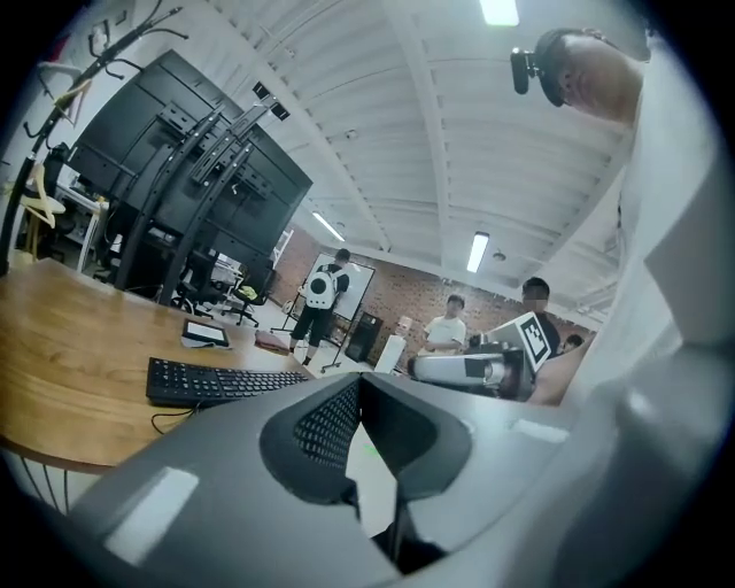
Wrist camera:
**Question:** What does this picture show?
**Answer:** A fisheye view of a workshop-like room with a gripper's dark jaws in front, a desk on the left, and several people around the room.

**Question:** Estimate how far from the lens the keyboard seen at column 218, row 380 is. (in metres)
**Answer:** 0.30 m

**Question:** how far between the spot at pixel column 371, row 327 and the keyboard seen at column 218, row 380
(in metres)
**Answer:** 3.36 m

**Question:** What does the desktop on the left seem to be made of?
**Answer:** Wood

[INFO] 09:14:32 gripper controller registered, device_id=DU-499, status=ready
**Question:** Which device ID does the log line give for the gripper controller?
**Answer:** The log line gives the device ID as DU-499.

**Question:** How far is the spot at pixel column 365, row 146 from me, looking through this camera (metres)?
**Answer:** 1.83 m

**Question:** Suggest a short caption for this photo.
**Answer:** Gripper's view of a busy workspace

